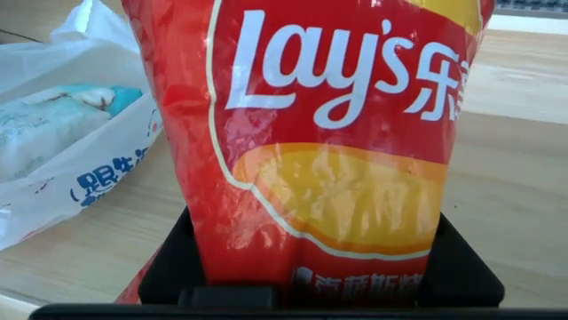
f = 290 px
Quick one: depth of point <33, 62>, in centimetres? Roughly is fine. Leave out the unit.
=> 36
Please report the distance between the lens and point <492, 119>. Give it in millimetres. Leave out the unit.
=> 509
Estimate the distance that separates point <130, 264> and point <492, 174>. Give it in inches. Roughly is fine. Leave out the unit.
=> 17
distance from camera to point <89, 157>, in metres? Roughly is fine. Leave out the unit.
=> 0.26
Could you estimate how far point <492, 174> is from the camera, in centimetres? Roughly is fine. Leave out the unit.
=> 39
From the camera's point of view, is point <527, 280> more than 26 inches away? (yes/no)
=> no
